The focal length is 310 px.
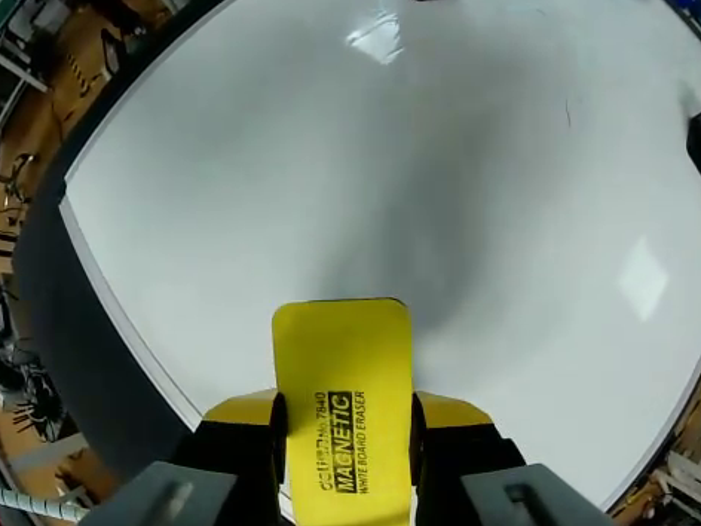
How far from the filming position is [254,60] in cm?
19.7

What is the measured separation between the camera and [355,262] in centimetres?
17.5

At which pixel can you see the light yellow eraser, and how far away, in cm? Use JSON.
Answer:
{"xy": [340, 343], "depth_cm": 9.8}

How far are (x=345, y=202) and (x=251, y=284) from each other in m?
0.073

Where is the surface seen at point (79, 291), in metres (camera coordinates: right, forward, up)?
(-0.238, 0.197, -0.026)

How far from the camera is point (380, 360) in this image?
96 mm

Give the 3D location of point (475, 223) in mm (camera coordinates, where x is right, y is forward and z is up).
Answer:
(73, 170, 23)

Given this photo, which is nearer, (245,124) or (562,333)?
(562,333)

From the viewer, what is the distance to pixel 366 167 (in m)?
0.180

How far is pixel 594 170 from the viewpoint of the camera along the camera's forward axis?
16.4 cm

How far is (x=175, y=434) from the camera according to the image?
0.581ft

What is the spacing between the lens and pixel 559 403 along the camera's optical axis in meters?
0.154

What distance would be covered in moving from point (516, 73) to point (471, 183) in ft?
0.344

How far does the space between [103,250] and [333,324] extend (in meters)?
0.221

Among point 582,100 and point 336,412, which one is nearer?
point 336,412

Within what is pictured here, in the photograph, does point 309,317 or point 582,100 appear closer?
point 309,317

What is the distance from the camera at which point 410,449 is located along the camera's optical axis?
3.48 inches

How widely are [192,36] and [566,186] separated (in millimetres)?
337
